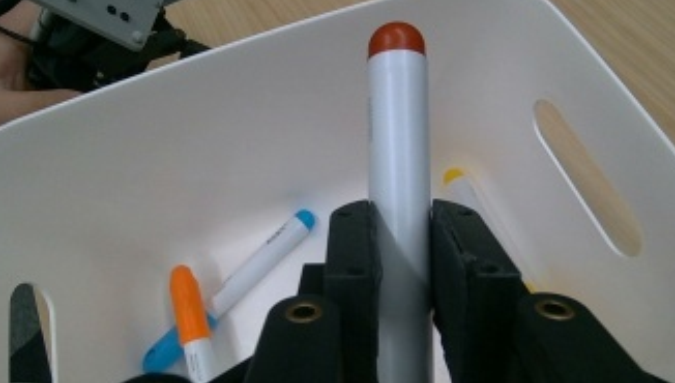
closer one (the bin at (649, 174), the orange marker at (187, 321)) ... bin
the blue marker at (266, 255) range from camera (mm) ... 291
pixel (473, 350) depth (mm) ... 76
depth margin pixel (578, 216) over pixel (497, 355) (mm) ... 134
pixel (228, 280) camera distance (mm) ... 286
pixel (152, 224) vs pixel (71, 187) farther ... pixel (152, 224)
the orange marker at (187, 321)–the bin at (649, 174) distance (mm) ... 237
